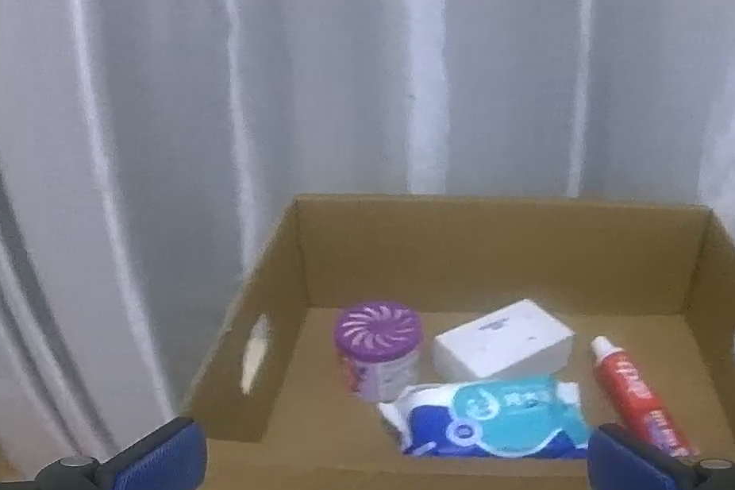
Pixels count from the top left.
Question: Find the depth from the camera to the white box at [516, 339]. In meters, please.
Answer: 0.47

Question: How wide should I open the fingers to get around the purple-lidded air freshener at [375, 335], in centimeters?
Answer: 6

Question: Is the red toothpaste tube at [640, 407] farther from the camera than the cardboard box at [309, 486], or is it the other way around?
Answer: red toothpaste tube

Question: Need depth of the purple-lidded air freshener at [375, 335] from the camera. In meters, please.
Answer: 0.47

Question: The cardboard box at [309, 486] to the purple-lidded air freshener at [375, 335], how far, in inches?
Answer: 7

